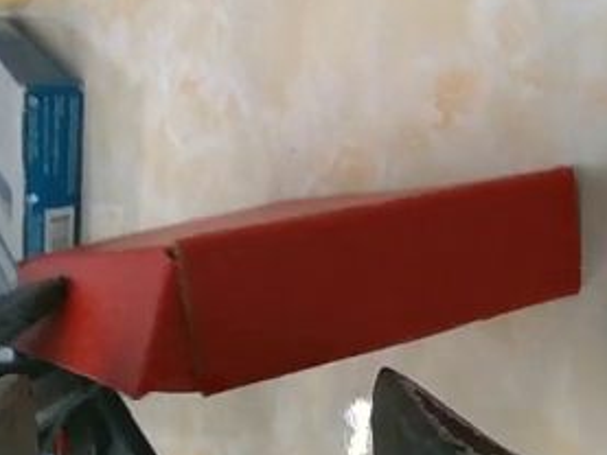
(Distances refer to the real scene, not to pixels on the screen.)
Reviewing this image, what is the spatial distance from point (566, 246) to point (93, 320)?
90 mm

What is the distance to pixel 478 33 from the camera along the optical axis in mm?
188

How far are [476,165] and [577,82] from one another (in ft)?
0.10

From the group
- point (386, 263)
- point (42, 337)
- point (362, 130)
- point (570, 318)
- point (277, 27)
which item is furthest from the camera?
point (277, 27)

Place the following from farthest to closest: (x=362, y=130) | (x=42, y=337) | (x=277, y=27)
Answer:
(x=277, y=27) → (x=362, y=130) → (x=42, y=337)

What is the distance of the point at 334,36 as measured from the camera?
0.776 feet

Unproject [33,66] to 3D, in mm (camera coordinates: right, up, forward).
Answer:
(-150, 90, 472)

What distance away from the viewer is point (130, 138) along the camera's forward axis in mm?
396

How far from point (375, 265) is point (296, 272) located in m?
0.01

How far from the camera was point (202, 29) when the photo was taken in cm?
31.3

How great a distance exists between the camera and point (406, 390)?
13.4cm

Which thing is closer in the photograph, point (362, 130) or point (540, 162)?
point (540, 162)

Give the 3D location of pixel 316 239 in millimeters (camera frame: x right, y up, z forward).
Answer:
(2, -2, 139)

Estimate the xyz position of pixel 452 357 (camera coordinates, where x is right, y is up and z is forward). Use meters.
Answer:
(0.035, -0.031, 0.203)

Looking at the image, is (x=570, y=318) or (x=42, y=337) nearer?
(x=570, y=318)

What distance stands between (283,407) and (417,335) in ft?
0.46

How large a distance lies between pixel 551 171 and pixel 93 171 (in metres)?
0.33

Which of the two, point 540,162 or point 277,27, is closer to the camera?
point 540,162

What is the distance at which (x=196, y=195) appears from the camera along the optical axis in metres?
0.33

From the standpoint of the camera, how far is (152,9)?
35.6 centimetres

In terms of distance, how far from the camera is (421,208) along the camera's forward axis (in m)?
0.15

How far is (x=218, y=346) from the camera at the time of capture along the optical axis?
13.3 cm

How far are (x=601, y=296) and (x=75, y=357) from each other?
0.10 metres
